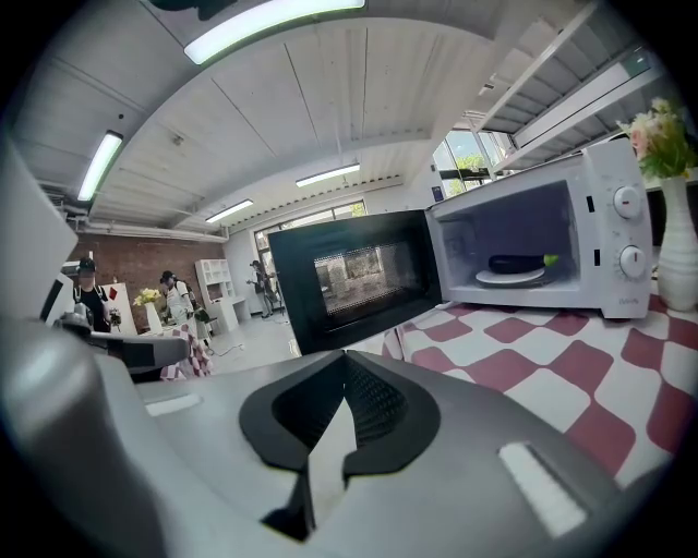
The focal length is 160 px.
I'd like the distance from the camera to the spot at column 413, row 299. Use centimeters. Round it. Roughly 35 cm from the viewpoint.
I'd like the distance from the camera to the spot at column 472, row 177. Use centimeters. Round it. Roughly 343 cm from the viewpoint.
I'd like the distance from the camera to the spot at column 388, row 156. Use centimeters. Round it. Roughly 292 cm from the viewpoint.
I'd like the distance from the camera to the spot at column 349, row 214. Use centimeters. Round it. Roughly 409 cm from the viewpoint.
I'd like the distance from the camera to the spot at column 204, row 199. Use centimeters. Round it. Roughly 251 cm from the viewpoint.
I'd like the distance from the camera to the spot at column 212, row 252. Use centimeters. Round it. Roughly 383 cm from the viewpoint.
